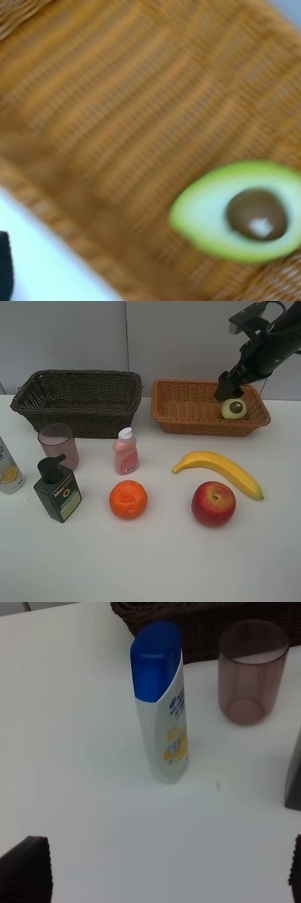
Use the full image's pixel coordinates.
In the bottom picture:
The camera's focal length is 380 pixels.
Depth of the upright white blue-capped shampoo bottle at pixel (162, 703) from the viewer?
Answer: Somewhere near 320mm.
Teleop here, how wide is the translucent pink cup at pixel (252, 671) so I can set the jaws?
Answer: The translucent pink cup at pixel (252, 671): about 67mm.
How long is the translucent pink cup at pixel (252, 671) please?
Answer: Around 116mm, longest side.
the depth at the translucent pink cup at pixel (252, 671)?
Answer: I'd say 376mm.
